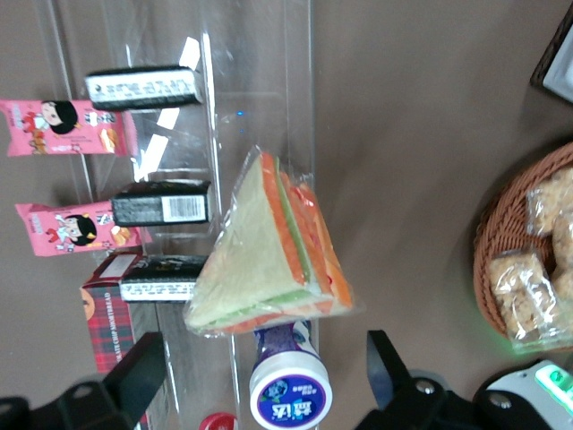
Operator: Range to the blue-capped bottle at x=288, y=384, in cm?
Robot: about 22.1cm
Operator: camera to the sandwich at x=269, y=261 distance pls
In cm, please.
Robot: about 19.0cm
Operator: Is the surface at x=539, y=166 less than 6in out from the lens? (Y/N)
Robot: N
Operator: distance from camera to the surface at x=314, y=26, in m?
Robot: about 0.371m
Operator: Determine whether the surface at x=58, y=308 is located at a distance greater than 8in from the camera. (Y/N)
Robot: Y
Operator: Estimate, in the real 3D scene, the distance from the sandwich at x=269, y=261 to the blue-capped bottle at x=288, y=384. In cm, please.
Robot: about 9.0cm
